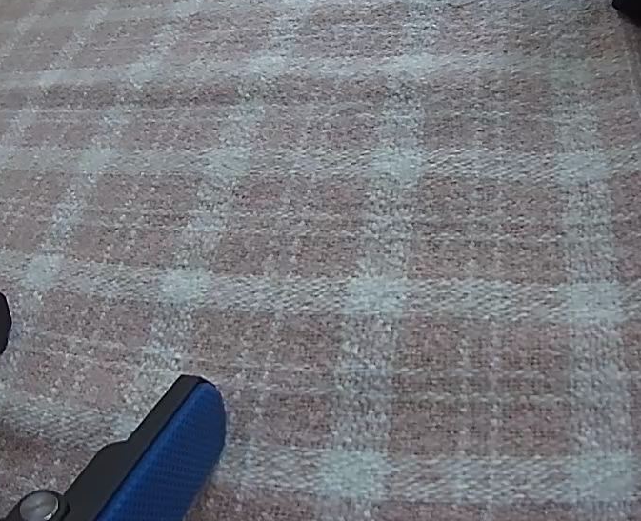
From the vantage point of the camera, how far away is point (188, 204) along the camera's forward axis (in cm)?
16.3

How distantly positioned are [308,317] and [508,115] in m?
0.081

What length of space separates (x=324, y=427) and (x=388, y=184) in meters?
0.066

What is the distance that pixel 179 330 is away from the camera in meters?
0.143

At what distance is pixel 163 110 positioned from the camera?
186 mm

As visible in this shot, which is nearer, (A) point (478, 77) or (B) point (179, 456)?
(B) point (179, 456)

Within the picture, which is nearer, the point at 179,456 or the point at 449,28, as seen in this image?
the point at 179,456

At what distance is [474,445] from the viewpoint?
0.377ft

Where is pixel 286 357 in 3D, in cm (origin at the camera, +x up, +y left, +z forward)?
(-2.2, 0.8, 13.4)

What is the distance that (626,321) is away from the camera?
120 millimetres

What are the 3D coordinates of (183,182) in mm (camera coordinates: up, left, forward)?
(22, 41, 167)

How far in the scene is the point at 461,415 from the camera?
11.9 centimetres

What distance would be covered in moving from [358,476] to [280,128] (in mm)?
102

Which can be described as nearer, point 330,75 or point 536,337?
point 536,337

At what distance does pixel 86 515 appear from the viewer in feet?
0.255

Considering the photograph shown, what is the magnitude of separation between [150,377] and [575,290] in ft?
0.342

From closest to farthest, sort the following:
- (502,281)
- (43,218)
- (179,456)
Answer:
(179,456) < (502,281) < (43,218)

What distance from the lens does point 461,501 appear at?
11.0 centimetres

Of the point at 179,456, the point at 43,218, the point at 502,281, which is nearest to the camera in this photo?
the point at 179,456

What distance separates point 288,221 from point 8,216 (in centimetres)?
10.1

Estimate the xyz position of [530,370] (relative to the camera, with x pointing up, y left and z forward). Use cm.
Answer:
(-2.5, -4.5, 12.0)

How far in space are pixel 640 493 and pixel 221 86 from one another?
16.8cm

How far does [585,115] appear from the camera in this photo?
154mm
